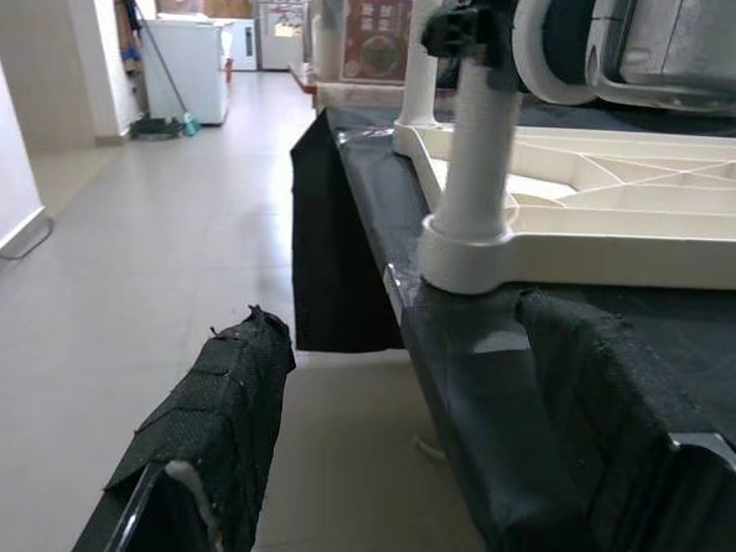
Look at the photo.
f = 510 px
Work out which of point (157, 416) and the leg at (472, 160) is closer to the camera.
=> point (157, 416)
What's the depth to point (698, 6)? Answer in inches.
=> 6 in
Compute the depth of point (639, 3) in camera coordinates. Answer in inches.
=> 6 in
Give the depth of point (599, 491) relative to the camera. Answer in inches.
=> 3 in
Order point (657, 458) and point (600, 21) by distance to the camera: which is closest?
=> point (657, 458)
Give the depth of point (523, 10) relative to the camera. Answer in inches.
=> 8 in
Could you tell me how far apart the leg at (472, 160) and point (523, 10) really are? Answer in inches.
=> 3 in
